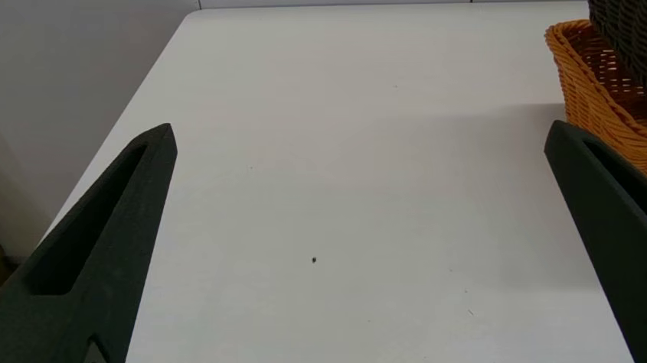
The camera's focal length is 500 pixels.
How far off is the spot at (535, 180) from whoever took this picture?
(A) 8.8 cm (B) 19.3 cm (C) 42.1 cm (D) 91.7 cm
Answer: (C) 42.1 cm
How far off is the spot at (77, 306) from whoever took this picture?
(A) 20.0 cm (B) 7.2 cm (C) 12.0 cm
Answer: (B) 7.2 cm
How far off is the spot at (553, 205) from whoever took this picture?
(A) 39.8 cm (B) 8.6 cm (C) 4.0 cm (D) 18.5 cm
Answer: (A) 39.8 cm
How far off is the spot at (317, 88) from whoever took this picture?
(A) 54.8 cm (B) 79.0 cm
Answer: (A) 54.8 cm
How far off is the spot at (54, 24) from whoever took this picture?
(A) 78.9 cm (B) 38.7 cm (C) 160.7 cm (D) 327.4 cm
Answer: (A) 78.9 cm
